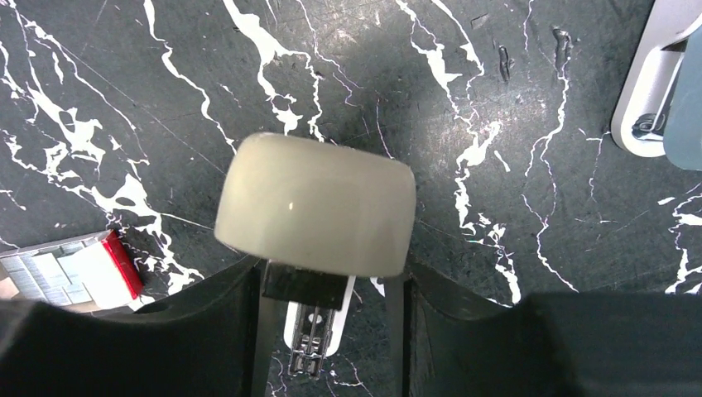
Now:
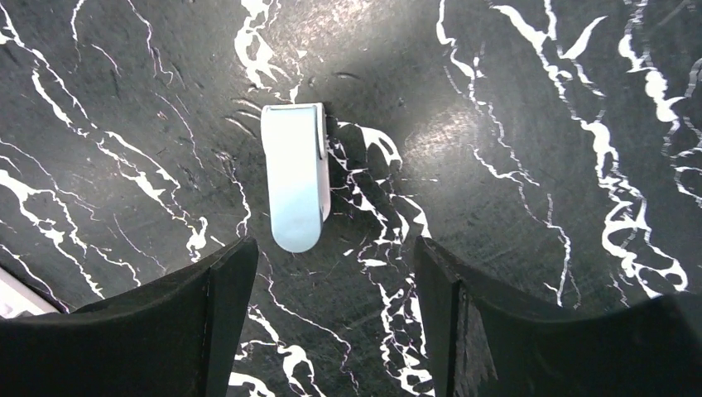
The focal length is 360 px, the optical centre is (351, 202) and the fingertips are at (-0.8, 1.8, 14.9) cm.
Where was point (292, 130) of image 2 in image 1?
out of view
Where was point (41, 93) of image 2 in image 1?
out of view
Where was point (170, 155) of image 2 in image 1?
[488, 25]
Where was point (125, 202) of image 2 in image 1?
[400, 84]
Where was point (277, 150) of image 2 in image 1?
out of view
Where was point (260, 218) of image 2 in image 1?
[571, 137]
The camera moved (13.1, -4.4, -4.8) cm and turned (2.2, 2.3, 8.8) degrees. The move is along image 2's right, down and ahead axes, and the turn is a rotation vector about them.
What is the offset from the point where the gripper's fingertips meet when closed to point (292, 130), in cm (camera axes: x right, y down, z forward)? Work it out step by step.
In image 1: out of view, so can't triangulate
Depth ≈ 15.2 cm
Right of the camera = (x - centre x) * depth / focal length = (292 - 351) * 15.2 / 360 = -2.5 cm
Down from the camera = (y - centre y) * depth / focal length = (130 - 202) * 15.2 / 360 = -3.0 cm
From the fingertips = (right, down, depth) - fingertips = (-2.5, -3.0, 15.2) - (-0.8, 1.8, 14.9) = (-1.7, -4.8, 0.3) cm
Is that point where the fingertips would close? no
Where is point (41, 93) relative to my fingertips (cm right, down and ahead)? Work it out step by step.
In image 1: out of view, so can't triangulate
Depth ≈ 17.5 cm
Right of the camera ≈ -15.3 cm
Down from the camera ≈ -5.4 cm
From the fingertips = (right, down, depth) - fingertips = (-15.3, -5.4, 17.5) - (-0.8, 1.8, 14.9) = (-14.5, -7.2, 2.6) cm
Is that point where the fingertips would close? no
